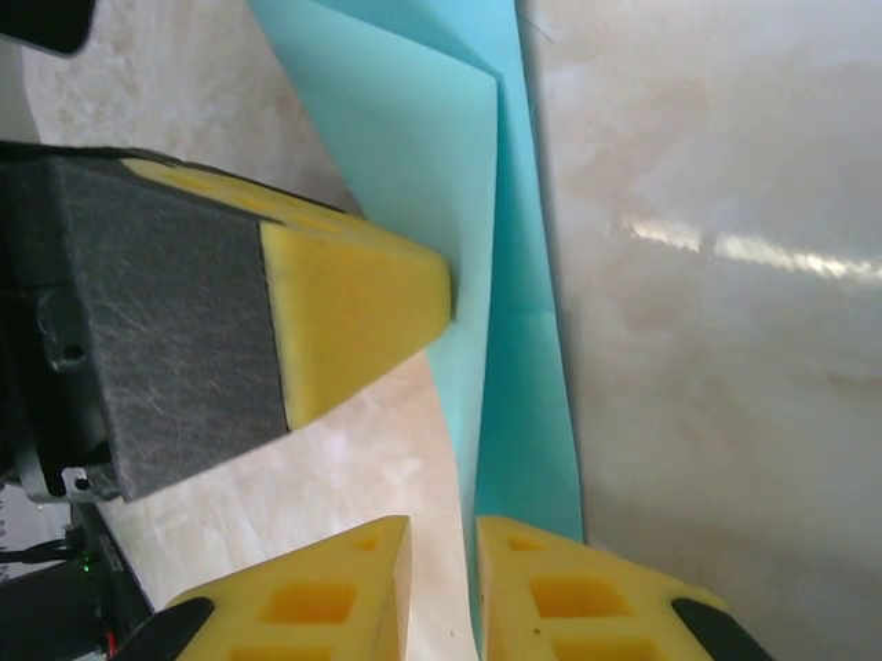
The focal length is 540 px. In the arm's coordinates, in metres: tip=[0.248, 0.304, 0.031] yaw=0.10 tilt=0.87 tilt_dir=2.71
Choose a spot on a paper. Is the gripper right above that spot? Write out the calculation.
Paper: pixel (400, 81)
Going straight down, the gripper lands at: (518, 508)
Gap right in the image ≈ -0.024 m
Gap up in the image ≈ 0.088 m
Image right, in the arm's axes = (cos(yaw), sin(yaw)) = (cos(0.10), sin(0.10)) = (0.995, 0.100)
Image up, in the arm's axes = (-sin(yaw), cos(yaw)) = (-0.100, 0.995)
Move = gap right × image right + gap up × image up = -0.024 × (0.995, 0.100) + 0.088 × (-0.100, 0.995) = (-0.033, 0.085) m
Goal = tip + move = (0.248, 0.304) + (-0.033, 0.085) = (0.215, 0.389) m
Length of the move = √((-0.033)² + 0.085²) = 0.091 m
Lined up (within 0.02 m)? 0.091 ≥ 0.02, so no
